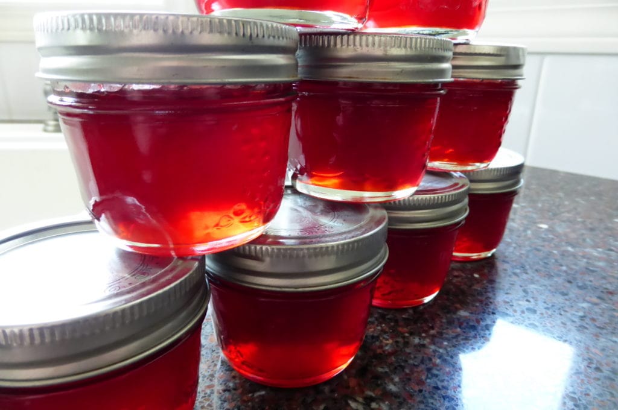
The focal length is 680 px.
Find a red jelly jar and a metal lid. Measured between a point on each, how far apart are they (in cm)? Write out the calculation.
Red jelly jar: at (172, 123), depth ≈ 18.7 cm
Metal lid: at (163, 49), depth ≈ 17.9 cm
Offset in the image plane ≈ 1.9 cm
Depth offset = 18.7 − 17.9 = 0.8 cm
Total distance = √(offset in the image plane² + depth offset²) = √(1.9² + 0.8²) = 2.1 cm
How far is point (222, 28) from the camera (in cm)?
18.4
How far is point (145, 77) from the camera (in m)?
0.180
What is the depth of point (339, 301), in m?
0.232
